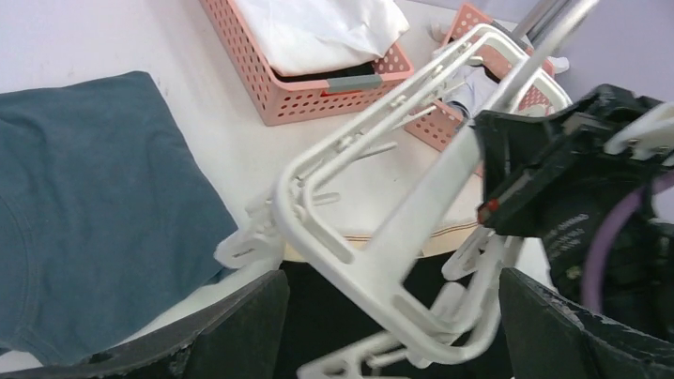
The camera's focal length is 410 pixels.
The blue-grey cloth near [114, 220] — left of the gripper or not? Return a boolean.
true

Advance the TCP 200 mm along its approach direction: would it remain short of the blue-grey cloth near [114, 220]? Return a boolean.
false

